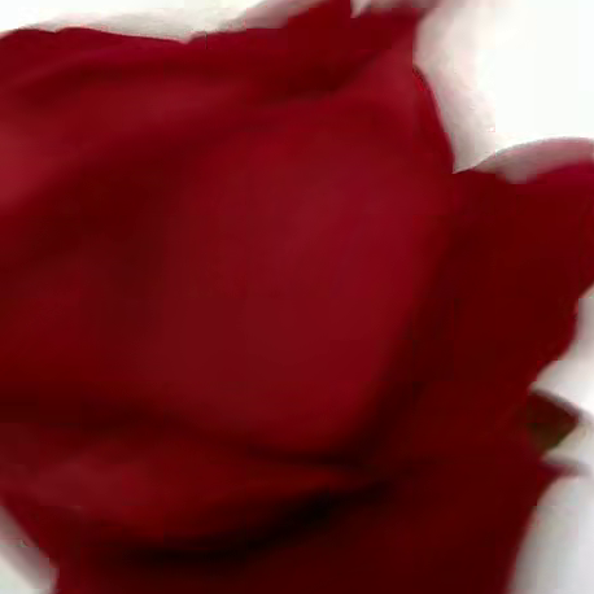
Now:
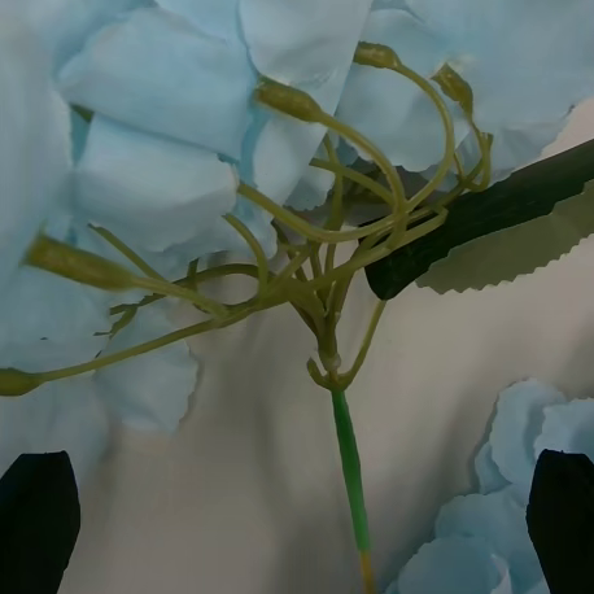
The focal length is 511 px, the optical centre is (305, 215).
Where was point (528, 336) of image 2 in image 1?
out of view
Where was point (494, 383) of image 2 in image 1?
out of view
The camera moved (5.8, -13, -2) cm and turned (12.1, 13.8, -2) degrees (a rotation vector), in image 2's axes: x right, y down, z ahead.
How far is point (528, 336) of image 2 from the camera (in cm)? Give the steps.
Same point in image 1: out of view, so can't triangulate
Depth by eye: about 18.3 cm
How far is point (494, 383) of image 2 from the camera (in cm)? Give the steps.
Same point in image 1: out of view, so can't triangulate
Depth by eye: about 17.7 cm
